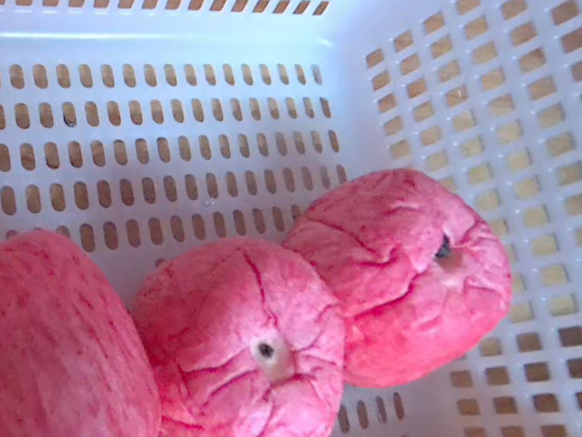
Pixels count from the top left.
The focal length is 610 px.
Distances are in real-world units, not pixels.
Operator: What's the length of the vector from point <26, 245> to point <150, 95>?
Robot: About 11.7 cm
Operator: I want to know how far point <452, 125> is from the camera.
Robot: About 28.7 cm
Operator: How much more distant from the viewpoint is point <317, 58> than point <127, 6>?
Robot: About 6.6 cm
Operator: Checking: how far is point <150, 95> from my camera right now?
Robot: About 25.2 cm
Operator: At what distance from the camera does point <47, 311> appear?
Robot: About 14.0 cm
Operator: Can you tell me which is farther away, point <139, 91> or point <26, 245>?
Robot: Point <139, 91>
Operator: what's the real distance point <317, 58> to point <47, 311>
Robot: About 20.4 cm
